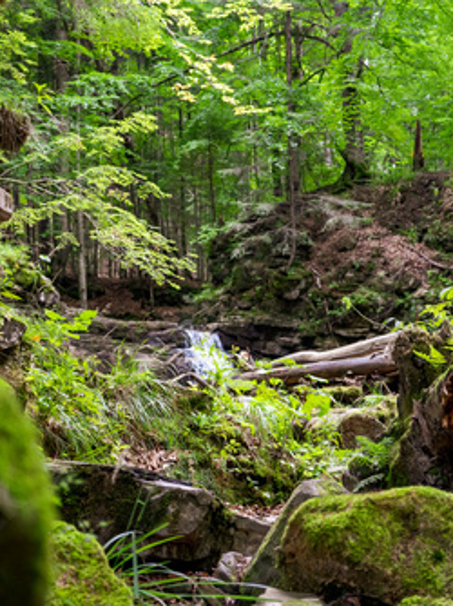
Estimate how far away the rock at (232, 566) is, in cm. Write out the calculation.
Edges: (239, 552), (224, 580)
Actual size ≈ 16.1 cm
Size in the image = √((239 − 224)² + (580 − 552)²) = 32 px
Focal length ≈ 510 px
Distance from the camera = focal length × actual size / size in the image = 510 × 16.1 / 32 = 256.6 cm
